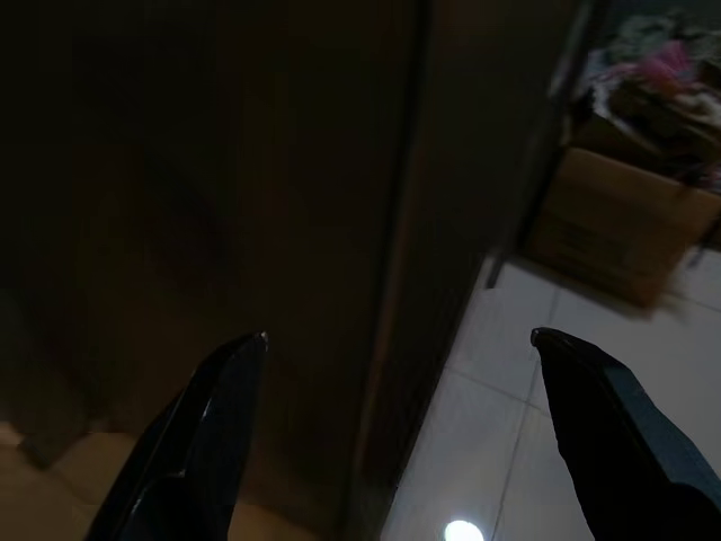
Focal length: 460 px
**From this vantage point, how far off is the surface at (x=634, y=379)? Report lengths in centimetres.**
8.4 centimetres.

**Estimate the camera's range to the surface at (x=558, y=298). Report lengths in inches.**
46.6 inches.

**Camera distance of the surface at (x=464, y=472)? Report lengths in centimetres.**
83.2 centimetres.

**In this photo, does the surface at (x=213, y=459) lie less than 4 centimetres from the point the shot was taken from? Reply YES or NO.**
NO.

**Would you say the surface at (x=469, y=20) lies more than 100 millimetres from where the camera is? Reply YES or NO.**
YES.

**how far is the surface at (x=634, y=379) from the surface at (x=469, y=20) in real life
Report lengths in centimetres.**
16.1 centimetres.

